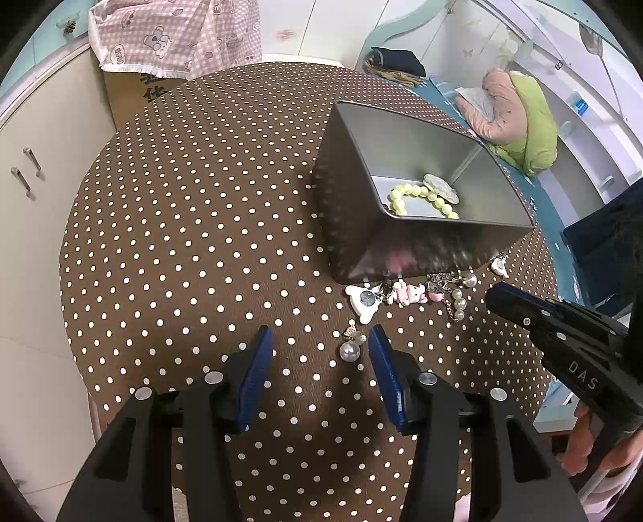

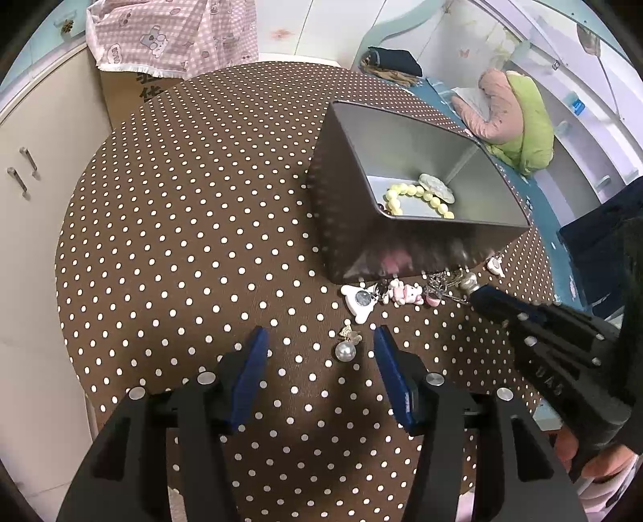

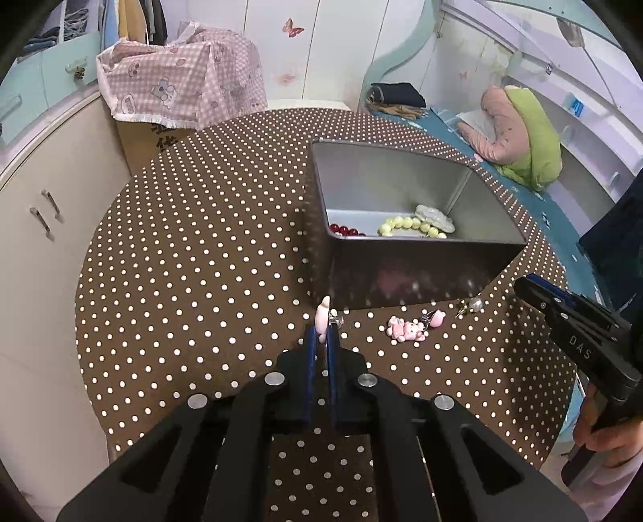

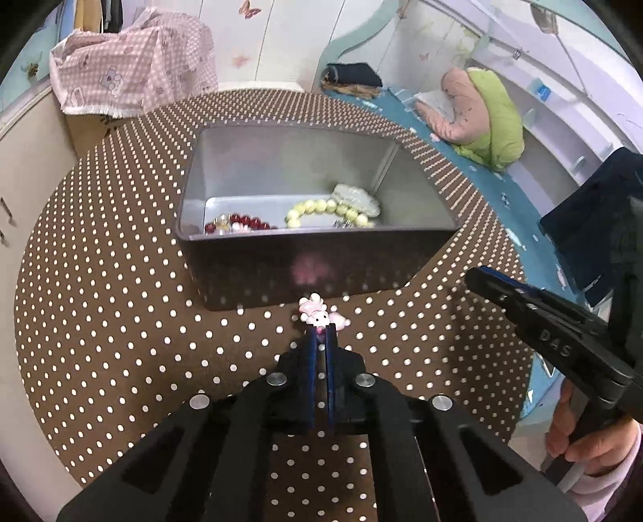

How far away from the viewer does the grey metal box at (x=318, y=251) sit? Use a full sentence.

The camera is separated from the grey metal box at (x=318, y=251) by 114 millimeters.

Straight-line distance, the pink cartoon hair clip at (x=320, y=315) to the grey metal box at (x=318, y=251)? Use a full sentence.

distance from the pink cartoon hair clip at (x=320, y=315) to the grey metal box at (x=318, y=251) is roughly 40 millimeters

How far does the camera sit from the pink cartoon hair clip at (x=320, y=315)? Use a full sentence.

The pink cartoon hair clip at (x=320, y=315) has a depth from the camera of 136 millimeters.

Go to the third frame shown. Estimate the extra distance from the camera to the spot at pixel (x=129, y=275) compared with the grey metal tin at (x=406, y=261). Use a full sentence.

The camera's distance to the spot at pixel (x=129, y=275) is greater than its distance to the grey metal tin at (x=406, y=261) by 26 millimeters.

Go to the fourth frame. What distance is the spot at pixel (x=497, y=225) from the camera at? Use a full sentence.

The spot at pixel (x=497, y=225) lies at roughly 283 millimeters from the camera.

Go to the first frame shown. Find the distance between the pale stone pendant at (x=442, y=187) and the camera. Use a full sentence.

The depth of the pale stone pendant at (x=442, y=187) is 205 millimeters.

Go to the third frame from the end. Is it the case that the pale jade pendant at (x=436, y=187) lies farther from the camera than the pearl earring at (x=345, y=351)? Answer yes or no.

Yes.

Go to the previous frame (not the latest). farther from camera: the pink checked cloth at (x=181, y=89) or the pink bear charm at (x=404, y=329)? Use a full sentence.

Comparing the pink bear charm at (x=404, y=329) and the pink checked cloth at (x=181, y=89), the more distant object is the pink checked cloth.

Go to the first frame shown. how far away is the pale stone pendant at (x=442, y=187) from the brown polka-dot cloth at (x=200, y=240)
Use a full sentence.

The actual distance between the brown polka-dot cloth at (x=200, y=240) and the pale stone pendant at (x=442, y=187) is close to 207 millimeters.

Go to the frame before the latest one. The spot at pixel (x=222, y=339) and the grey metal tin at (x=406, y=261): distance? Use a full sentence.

The actual distance between the spot at pixel (x=222, y=339) and the grey metal tin at (x=406, y=261) is close to 117 millimeters.

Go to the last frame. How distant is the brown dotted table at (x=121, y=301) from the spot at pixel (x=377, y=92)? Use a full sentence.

The spot at pixel (x=377, y=92) and the brown dotted table at (x=121, y=301) are 1671 millimeters apart.

